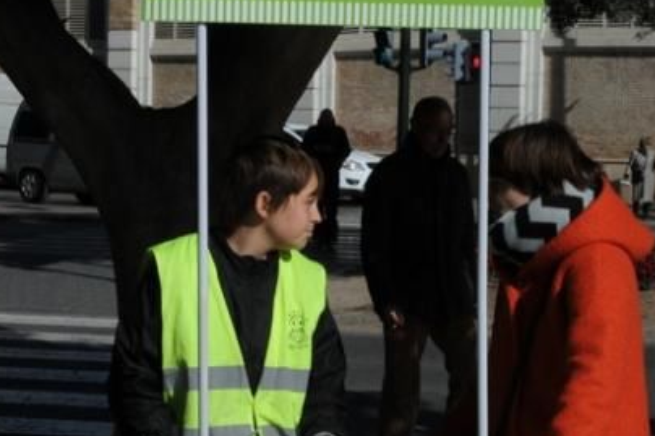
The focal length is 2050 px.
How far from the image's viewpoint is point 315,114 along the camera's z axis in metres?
48.4

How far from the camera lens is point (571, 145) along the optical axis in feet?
16.0

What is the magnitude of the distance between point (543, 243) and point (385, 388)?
598cm

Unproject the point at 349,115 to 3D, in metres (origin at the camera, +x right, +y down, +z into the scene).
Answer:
(0.52, -2.42, 48.77)

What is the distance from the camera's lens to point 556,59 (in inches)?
1839

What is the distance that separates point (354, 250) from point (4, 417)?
1588 centimetres

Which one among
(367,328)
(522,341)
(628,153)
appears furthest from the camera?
(628,153)

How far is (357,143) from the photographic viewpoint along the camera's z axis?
161 ft

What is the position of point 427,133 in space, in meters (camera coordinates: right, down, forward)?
(0.52, -0.44, 10.67)

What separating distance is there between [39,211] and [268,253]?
31384mm

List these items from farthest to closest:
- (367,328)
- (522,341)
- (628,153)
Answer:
(628,153) → (367,328) → (522,341)

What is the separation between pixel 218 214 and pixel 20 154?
3541cm

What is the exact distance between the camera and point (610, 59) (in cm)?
4629

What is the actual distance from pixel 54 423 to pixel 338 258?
13.8 m

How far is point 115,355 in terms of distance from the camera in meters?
5.06

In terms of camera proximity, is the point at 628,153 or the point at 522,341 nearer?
the point at 522,341

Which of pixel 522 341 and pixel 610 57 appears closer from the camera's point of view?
pixel 522 341

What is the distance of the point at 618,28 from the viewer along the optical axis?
4574 centimetres

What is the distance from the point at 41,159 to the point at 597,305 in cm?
3543

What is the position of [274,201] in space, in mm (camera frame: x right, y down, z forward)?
(-124, -38, 4809)

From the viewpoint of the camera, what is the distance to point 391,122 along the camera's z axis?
47.9 metres

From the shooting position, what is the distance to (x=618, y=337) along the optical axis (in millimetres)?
4707
